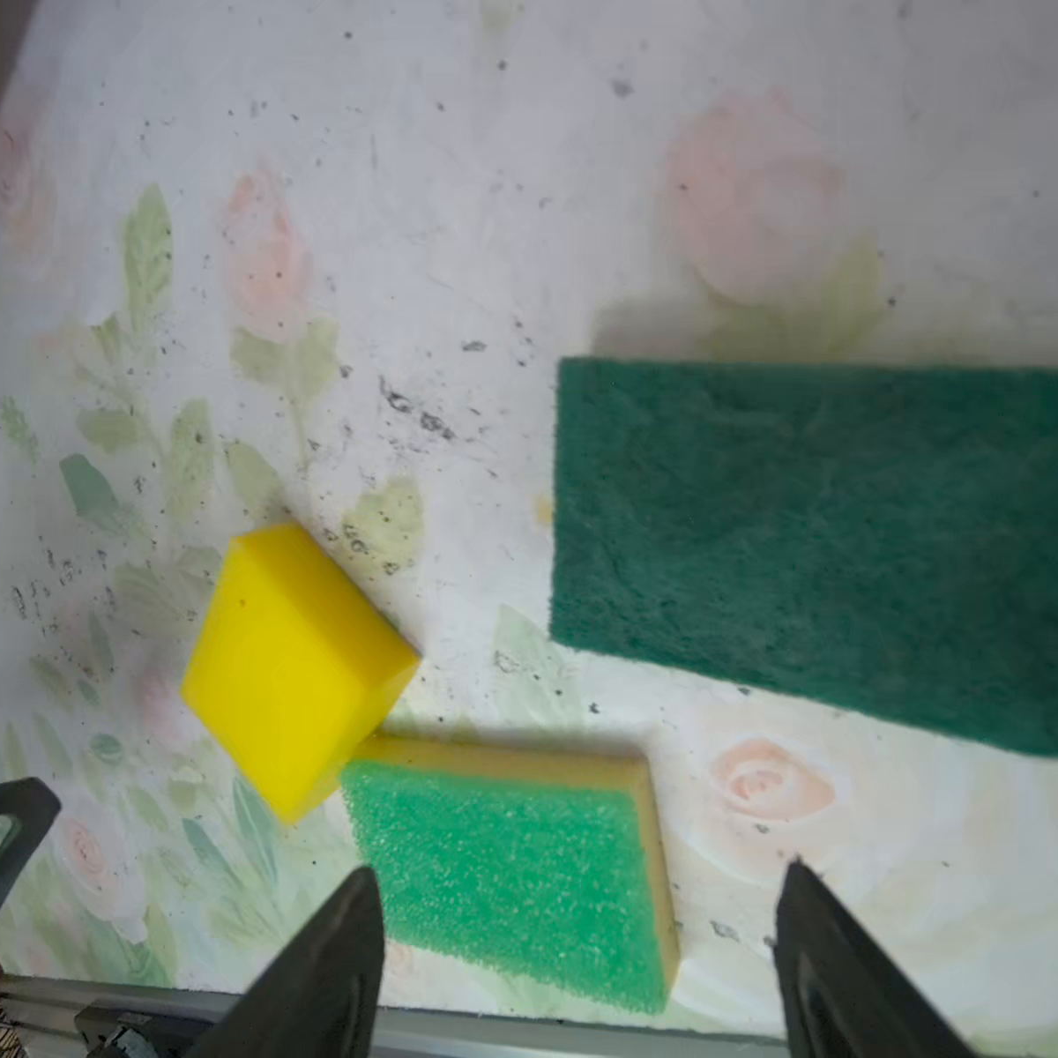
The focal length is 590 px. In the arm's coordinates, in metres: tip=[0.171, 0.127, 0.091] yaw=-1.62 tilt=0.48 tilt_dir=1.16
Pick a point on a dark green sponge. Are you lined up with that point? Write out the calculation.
Dark green sponge: pixel (856, 538)
Spot straight below the gripper: (713, 663)
Error right in the picture ≈ 0.032 m
Error up in the picture ≈ 0.043 m
Picture right, in the arm's axes = (cos(yaw), sin(yaw)) = (cos(-1.62), sin(-1.62)) = (-0.049, -0.999)
Picture up, in the arm's axes = (-sin(yaw), cos(yaw)) = (0.999, -0.049)
Move = error right × picture right + error up × picture up = 0.032 × (-0.049, -0.999) + 0.043 × (0.999, -0.049) = (0.041, -0.034) m
Goal = tip + move = (0.171, 0.127) + (0.041, -0.034) = (0.212, 0.093) m
Distance to move = √(0.041² + (-0.034)²) = 0.053 m
Lined up (within 0.02 m)? 0.053 ≥ 0.02, so no
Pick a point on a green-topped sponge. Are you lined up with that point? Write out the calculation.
Green-topped sponge: pixel (510, 843)
Spot straight below the gripper: (713, 663)
Error right in the picture ≈ -0.054 m
Error up in the picture ≈ -0.061 m
Picture right, in the arm's axes = (cos(yaw), sin(yaw)) = (cos(-1.62), sin(-1.62)) = (-0.049, -0.999)
Picture up, in the arm's axes = (-sin(yaw), cos(yaw)) = (0.999, -0.049)
Move = error right × picture right + error up × picture up = -0.054 × (-0.049, -0.999) + (-0.061) × (0.999, -0.049) = (-0.058, 0.057) m
Goal = tip + move = (0.171, 0.127) + (-0.058, 0.057) = (0.113, 0.184) m
Distance to move = √((-0.058)² + 0.057²) = 0.081 m
Lined up (within 0.02 m)? 0.081 ≥ 0.02, so no
